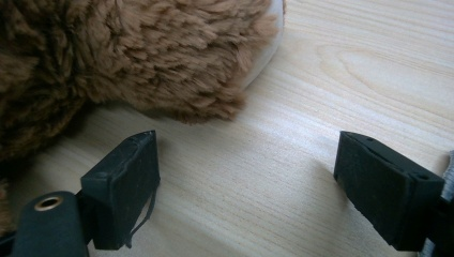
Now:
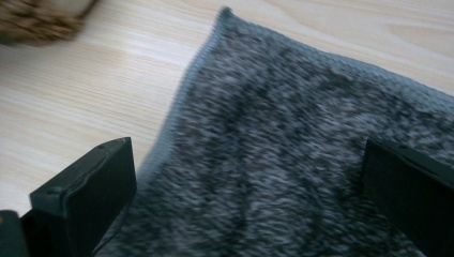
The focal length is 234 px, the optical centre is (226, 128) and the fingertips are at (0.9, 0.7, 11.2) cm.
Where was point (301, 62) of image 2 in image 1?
out of view
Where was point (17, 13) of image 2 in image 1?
[203, 93]
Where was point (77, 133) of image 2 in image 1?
out of view
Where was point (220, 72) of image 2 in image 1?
out of view
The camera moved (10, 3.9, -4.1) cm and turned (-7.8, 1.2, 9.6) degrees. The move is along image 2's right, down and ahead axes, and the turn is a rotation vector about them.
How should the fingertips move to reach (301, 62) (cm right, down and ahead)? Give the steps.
Match in image 1: out of view, so can't triangulate
Depth ≈ 12.1 cm
Right of the camera = (x - centre x) * depth / focal length = (301 - 226) * 12.1 / 234 = 3.9 cm
Down from the camera = (y - centre y) * depth / focal length = (62 - 128) * 12.1 / 234 = -3.4 cm
From the fingertips = (right, down, depth) - fingertips = (3.9, -3.4, 12.1) - (0.9, 0.7, 11.2) = (3.0, -4.1, 0.9) cm
Between the fingers? no
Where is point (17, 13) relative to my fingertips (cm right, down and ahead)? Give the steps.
Match in image 1: (203, 93)
Lens distortion: small
With the camera's turn undone = (203, 93) rotated by (7.8, -1.2, -9.6) degrees = (189, 65)
Shift in x = 189 - 17 = 172 px
Pixels from centre = 189 - 226 = -37 px
Depth = (focal length * move right - pixels from centre * move ahead) / shift = (234 * 10 - (-37) * (-4.1)) / 172 = (2340 - 151.7) / 172 = 2188.3 / 172 = 12.7 cm
Right of the camera = (x - centre x) * depth / focal length = (17 - 226) * 12.7 / 234 = -11.3 cm
Down from the camera = (y - centre y) * depth / focal length = (13 - 128) * 12.7 / 234 = -6.2 cm
From the fingertips = (right, down, depth) - fingertips = (-11.3, -6.2, 12.7) - (0.9, 0.7, 11.2) = (-12.2, -6.9, 1.5) cm
Between the fingers? no
